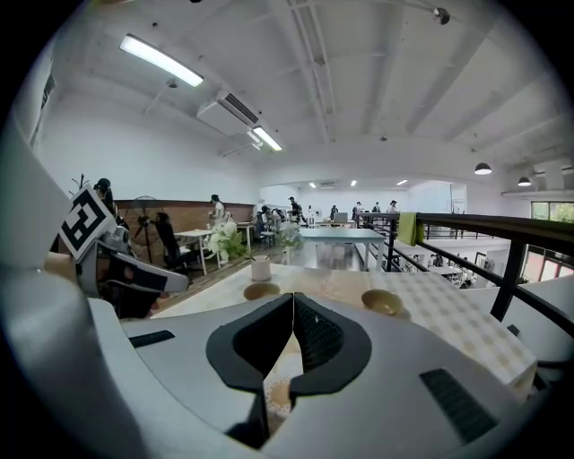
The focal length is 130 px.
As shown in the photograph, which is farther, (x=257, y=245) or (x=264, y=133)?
(x=257, y=245)

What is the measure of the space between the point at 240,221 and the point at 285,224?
3.917 metres

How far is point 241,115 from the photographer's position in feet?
6.114

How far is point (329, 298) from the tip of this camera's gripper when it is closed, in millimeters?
381

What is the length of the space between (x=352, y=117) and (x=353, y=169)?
1.458m

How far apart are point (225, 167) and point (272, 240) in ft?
8.515

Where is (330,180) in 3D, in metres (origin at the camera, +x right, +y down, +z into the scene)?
(1.168, -1.523, 4.060)

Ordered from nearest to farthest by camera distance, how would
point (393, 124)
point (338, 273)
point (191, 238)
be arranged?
point (338, 273)
point (191, 238)
point (393, 124)

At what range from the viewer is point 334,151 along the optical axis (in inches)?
145.88

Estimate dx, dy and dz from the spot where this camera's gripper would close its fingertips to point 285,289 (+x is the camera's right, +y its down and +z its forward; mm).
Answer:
(-22, 176, 382)

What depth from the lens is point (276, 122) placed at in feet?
9.543

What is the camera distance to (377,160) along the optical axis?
3.335 metres

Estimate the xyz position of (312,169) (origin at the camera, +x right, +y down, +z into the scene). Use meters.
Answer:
(0.608, -1.874, 4.076)

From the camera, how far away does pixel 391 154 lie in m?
3.121

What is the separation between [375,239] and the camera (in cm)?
134.5

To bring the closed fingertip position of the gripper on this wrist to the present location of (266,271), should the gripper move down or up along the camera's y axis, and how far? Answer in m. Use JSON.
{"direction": "down", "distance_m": 0.127}

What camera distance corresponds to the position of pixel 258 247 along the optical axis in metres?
4.055

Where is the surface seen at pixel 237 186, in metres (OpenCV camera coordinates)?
(-1.701, -1.302, 3.836)

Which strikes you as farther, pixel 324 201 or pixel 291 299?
pixel 324 201

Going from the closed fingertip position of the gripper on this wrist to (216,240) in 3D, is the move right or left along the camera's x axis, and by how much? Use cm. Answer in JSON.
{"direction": "left", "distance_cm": 27.5}

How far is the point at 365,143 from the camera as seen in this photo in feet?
10.893

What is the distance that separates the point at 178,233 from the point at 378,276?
3120 mm

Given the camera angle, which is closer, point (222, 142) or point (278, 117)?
point (278, 117)

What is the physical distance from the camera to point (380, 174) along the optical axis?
3406mm

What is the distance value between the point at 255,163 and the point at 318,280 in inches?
194.27

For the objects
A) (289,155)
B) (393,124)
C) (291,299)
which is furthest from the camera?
(289,155)

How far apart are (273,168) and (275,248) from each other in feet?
9.027
